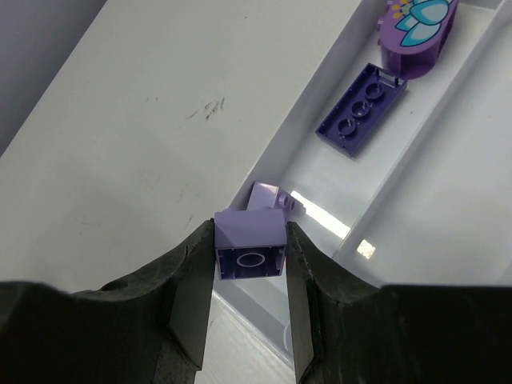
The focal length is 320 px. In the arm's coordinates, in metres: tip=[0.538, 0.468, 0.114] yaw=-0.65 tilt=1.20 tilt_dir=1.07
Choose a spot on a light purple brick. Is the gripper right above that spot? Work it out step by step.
Light purple brick: at (250, 238)
Going straight down, the gripper lands at: (251, 229)
Gap right in the image ≈ 0.003 m
Gap up in the image ≈ -0.005 m
Image right, in the arm's axes = (cos(yaw), sin(yaw)) = (cos(-0.65), sin(-0.65)) = (0.796, -0.605)
Image up, in the arm's axes = (-sin(yaw), cos(yaw)) = (0.605, 0.796)
Move = gap right × image right + gap up × image up = 0.003 × (0.796, -0.605) + (-0.005) × (0.605, 0.796) = (-0.001, -0.006) m
New position = tip + move = (0.538, 0.468) + (-0.001, -0.006) = (0.537, 0.462) m
Length of the move = √((-0.001)² + (-0.006)²) = 0.006 m
Lined up (within 0.02 m)? 0.006 < 0.02, so yes
